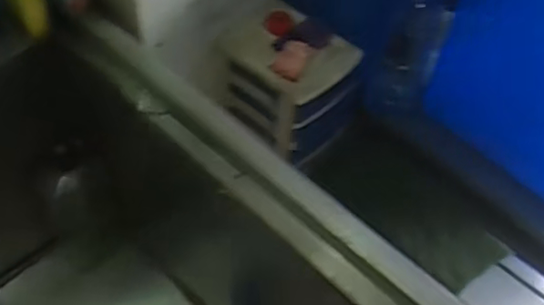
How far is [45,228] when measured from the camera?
35.42 inches

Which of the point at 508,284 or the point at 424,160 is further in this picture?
the point at 424,160

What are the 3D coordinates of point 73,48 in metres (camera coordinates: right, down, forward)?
(-0.238, -0.125, 0.727)

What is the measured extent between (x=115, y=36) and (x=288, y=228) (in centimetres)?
29.9

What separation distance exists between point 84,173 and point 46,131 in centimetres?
7.8

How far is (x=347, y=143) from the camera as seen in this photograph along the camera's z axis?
0.899 m

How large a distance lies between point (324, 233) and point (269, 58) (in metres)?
0.327

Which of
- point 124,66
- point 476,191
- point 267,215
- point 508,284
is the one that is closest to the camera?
point 267,215

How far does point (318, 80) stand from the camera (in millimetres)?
793

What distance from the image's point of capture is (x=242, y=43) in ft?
2.698

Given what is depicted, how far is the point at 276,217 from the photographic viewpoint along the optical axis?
0.580 meters

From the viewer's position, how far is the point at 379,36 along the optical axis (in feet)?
2.830

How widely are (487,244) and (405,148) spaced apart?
17.8 centimetres

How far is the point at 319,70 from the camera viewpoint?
2.629 ft

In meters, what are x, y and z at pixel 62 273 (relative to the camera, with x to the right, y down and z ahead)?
(-0.324, 0.187, 0.941)

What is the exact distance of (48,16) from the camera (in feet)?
2.328

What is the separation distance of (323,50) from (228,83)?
0.142 meters

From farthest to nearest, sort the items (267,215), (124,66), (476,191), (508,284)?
(476,191), (508,284), (124,66), (267,215)

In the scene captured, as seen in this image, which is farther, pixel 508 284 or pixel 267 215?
pixel 508 284

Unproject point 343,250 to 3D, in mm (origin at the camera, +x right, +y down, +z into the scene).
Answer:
(64, 89, 546)

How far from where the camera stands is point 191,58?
0.820m

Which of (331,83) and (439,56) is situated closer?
(331,83)

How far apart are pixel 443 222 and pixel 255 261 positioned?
277 millimetres
